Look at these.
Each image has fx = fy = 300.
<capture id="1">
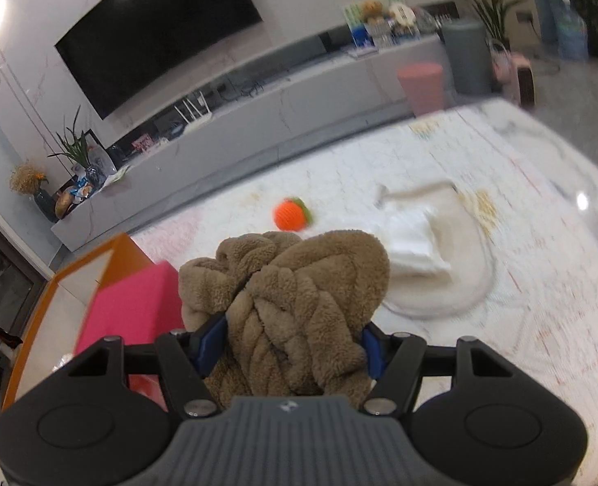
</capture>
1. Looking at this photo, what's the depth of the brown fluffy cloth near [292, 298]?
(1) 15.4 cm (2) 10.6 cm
2
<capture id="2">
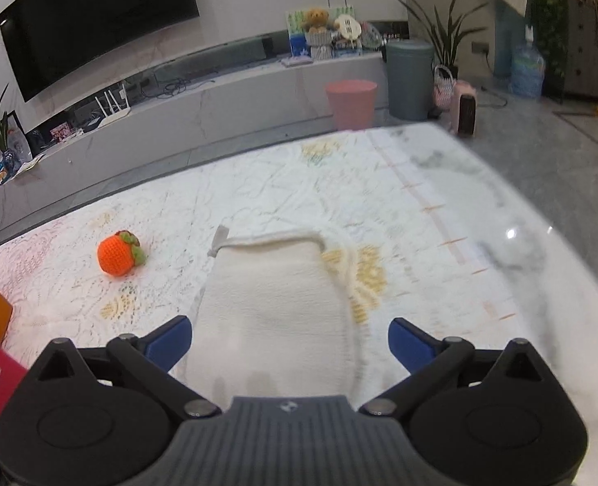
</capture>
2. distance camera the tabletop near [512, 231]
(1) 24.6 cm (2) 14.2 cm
1
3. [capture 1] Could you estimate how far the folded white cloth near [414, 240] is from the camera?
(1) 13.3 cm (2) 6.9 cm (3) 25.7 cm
3
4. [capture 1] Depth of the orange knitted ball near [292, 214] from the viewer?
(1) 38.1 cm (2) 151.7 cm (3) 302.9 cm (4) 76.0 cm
1
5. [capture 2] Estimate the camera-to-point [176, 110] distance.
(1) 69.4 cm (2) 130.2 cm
2
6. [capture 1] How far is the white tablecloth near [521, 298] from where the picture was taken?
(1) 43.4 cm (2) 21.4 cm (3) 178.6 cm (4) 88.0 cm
2
